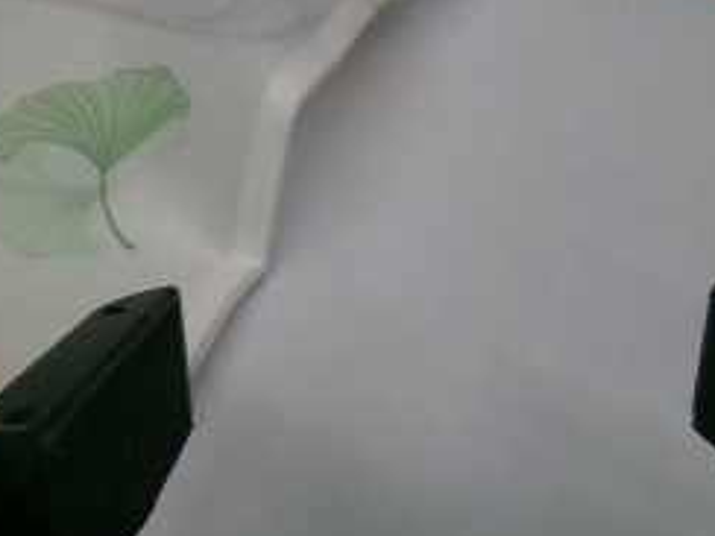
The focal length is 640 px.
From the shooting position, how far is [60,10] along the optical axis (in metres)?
0.22

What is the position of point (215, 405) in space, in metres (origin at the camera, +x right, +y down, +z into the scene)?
(-0.032, 0.031, 0.146)

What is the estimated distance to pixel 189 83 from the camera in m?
0.19

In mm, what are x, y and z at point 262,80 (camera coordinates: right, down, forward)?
(-26, -51, 177)

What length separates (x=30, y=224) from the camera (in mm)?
171

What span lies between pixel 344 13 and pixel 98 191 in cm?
9.7

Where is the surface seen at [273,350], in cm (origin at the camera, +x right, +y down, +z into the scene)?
(-2.0, 2.0, 15.8)

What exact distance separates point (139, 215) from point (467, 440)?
0.347 ft

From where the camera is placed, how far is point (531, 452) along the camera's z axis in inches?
5.84

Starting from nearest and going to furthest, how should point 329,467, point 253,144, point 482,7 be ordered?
point 329,467 → point 253,144 → point 482,7

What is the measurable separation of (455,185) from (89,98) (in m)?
0.12

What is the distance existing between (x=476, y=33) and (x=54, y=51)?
17.2cm

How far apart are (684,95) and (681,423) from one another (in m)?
0.18

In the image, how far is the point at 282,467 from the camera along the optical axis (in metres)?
0.14

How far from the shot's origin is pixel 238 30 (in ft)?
0.74

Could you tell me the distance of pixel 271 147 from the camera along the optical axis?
6.75 inches

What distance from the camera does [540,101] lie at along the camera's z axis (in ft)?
0.83

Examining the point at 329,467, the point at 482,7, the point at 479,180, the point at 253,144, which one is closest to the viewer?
the point at 329,467

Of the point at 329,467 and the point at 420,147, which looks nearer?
the point at 329,467

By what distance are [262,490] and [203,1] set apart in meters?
0.17

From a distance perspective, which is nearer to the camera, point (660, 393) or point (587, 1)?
point (660, 393)

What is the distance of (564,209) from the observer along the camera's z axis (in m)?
0.21

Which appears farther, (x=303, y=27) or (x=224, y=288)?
(x=303, y=27)
